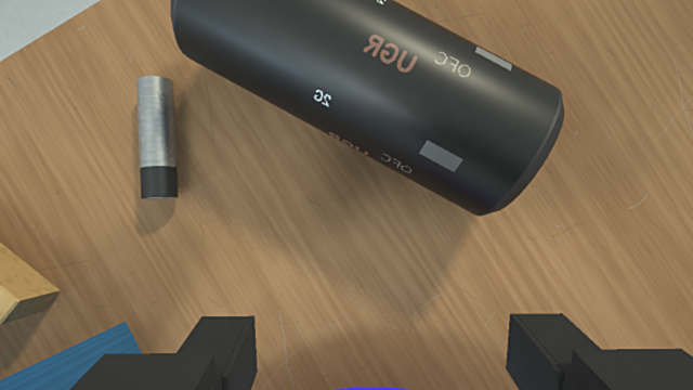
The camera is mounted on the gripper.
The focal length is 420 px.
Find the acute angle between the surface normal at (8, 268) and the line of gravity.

roughly 90 degrees

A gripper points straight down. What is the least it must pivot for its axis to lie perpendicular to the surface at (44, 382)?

roughly 90 degrees

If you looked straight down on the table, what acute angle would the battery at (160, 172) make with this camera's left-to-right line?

roughly 86 degrees

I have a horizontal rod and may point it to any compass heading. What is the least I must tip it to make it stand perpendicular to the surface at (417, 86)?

roughly 81 degrees

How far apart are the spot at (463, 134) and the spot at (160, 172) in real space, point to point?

roughly 0.118 metres

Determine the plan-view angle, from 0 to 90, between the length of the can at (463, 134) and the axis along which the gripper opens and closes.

roughly 29 degrees

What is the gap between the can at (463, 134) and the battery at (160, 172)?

roughly 0.016 metres

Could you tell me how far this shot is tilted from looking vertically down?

roughly 3 degrees

